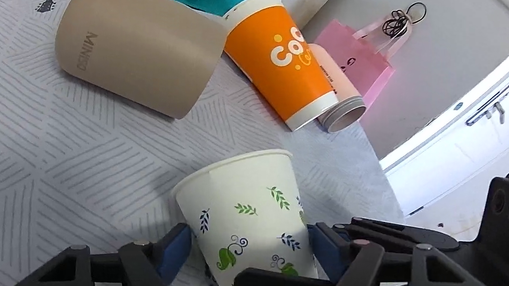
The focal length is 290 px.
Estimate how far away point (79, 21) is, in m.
0.131
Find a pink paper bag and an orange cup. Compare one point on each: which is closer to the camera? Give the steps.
Pink paper bag: at (362, 62), depth ≈ 82.5 cm
Orange cup: at (265, 43), depth ≈ 26.0 cm
Compare the depths: 26.0 < 82.5
Closer: orange cup
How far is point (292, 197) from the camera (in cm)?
14.5
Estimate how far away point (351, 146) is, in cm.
37.8
